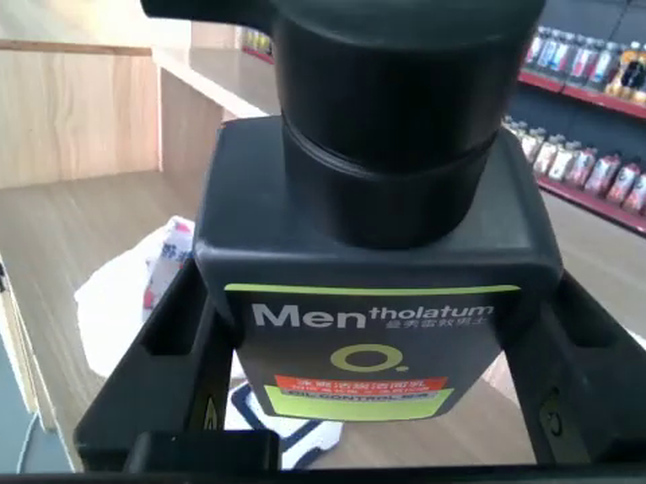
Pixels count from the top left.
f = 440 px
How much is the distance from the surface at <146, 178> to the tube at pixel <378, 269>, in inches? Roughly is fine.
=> Approx. 38 in.
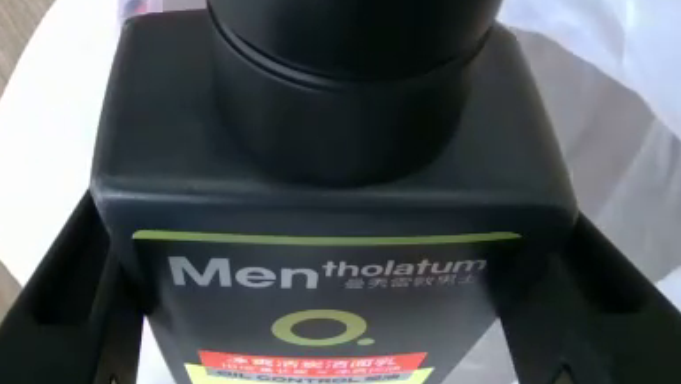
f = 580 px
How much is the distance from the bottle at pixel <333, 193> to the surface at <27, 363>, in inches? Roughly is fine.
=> Approx. 2 in.
